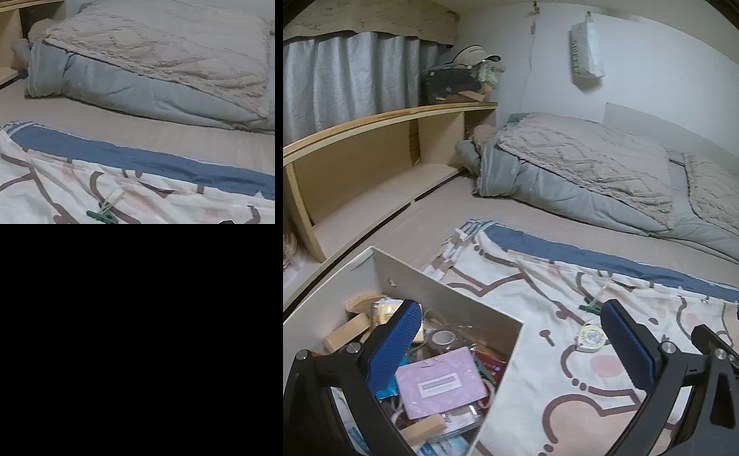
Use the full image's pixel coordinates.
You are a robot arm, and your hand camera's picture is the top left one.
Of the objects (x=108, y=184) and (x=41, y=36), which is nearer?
(x=108, y=184)

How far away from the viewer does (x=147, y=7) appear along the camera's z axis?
2.732 feet

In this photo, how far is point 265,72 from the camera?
64.2cm

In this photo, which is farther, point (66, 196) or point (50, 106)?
point (50, 106)

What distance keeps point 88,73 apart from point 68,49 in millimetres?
101

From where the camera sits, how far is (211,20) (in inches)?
30.78

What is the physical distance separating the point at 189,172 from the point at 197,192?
61mm

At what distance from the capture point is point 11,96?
2.444ft

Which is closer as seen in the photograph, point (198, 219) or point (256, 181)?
point (198, 219)

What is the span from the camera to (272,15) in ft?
2.781

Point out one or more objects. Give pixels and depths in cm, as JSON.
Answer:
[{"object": "green clip", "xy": [103, 216], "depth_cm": 34.5}]

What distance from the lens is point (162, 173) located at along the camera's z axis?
0.416 metres

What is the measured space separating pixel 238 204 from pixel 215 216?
4.6 centimetres

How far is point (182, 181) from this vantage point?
386mm

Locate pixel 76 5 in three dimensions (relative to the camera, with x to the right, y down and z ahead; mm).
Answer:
(-276, -527, 1102)

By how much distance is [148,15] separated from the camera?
790mm

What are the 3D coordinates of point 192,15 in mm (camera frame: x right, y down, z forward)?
(196, -341, 810)

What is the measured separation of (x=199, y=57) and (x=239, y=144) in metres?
0.260
